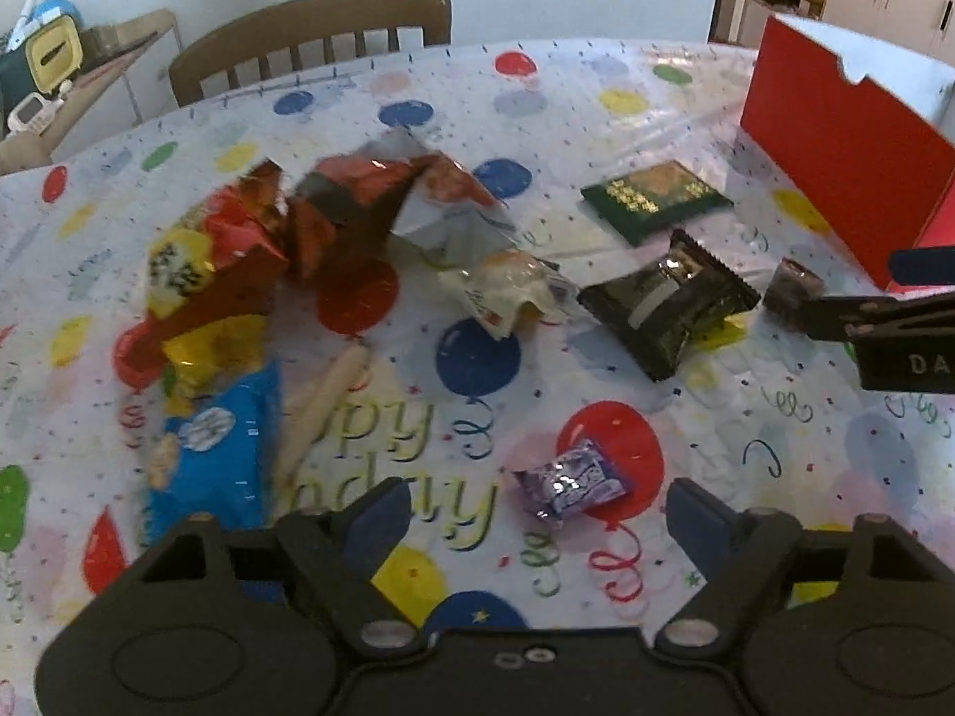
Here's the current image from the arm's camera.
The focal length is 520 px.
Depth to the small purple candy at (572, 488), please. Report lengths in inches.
roughly 7.2 in
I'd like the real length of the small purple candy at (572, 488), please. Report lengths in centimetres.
roughly 3.6 cm
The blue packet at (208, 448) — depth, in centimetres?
roughly 14.8 cm
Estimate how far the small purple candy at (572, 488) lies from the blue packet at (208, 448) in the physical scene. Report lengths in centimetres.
roughly 13.0 cm
